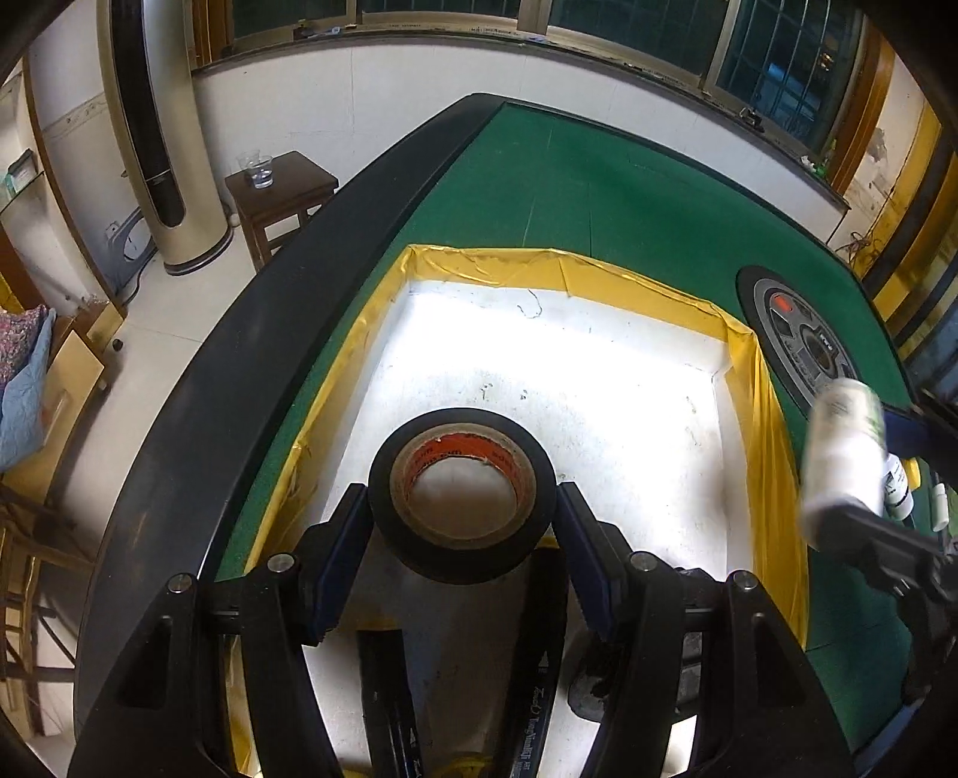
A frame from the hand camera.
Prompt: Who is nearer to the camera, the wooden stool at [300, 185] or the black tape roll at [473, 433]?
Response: the black tape roll

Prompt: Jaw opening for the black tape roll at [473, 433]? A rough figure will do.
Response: 6 cm

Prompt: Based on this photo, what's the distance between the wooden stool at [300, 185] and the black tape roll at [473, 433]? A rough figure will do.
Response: 89 cm

